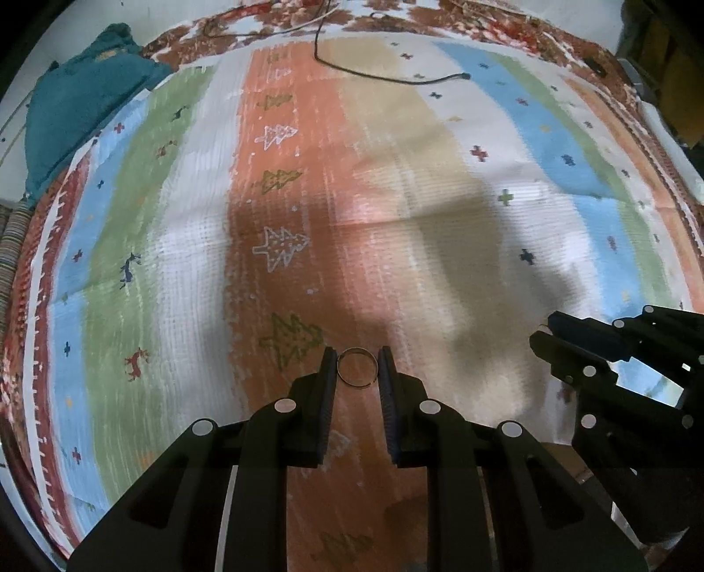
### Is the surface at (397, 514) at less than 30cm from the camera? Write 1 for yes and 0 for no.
1

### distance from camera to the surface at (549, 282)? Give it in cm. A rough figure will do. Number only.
18

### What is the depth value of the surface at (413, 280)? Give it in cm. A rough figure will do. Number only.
18

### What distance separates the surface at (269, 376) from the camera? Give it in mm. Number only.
154

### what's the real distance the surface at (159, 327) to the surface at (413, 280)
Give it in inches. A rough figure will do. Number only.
7

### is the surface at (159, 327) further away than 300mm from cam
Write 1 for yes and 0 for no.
0

